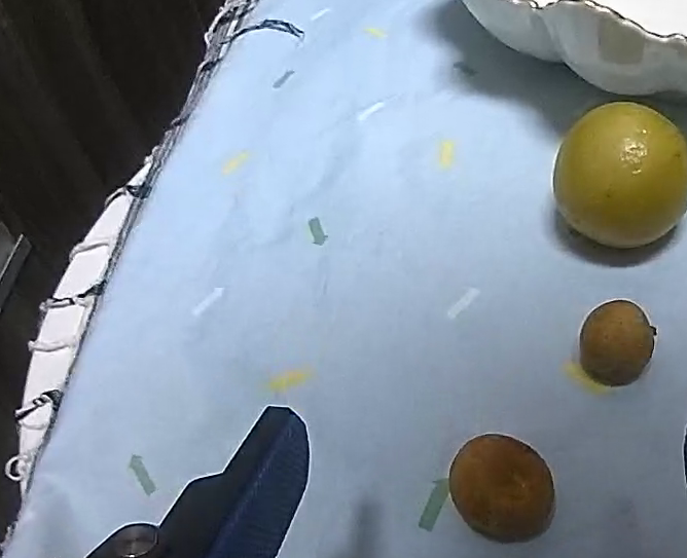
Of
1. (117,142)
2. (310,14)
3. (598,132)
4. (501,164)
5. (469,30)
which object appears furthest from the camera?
(117,142)

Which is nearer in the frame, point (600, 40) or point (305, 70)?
point (600, 40)

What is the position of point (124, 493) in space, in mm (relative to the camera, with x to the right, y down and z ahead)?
(-75, 69, 191)

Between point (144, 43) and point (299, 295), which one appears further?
point (144, 43)

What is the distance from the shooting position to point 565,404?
0.170 m

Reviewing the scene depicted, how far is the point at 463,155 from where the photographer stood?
24.7 centimetres

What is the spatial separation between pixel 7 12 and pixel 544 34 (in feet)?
1.265

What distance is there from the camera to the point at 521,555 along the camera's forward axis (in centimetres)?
14.7

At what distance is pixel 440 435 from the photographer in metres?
0.176

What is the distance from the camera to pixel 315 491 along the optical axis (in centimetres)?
17.6

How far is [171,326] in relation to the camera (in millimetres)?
229

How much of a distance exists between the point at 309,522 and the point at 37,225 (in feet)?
1.213

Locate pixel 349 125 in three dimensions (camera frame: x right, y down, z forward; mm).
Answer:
(1, -68, 278)

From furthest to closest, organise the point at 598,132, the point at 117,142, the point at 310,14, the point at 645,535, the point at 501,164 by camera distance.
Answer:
1. the point at 117,142
2. the point at 310,14
3. the point at 501,164
4. the point at 598,132
5. the point at 645,535

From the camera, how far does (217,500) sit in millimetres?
87

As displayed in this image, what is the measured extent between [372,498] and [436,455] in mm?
22

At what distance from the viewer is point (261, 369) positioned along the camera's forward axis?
0.683 ft

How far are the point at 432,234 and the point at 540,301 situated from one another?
0.049 meters

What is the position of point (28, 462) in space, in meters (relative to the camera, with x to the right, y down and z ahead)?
(-0.124, 0.069, 0.214)

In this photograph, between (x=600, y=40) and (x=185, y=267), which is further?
(x=185, y=267)

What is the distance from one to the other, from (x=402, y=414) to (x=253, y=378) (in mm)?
53

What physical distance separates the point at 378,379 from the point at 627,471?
79 millimetres

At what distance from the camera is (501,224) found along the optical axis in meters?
0.219
